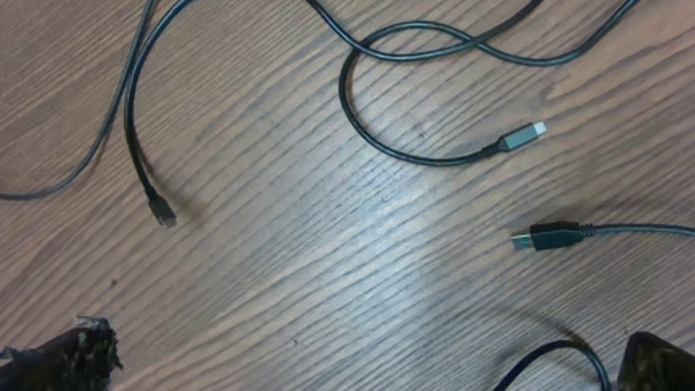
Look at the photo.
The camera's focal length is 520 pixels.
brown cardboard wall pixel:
brown cardboard wall not found
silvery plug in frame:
yes
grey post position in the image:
not in view
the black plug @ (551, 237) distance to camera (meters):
0.308
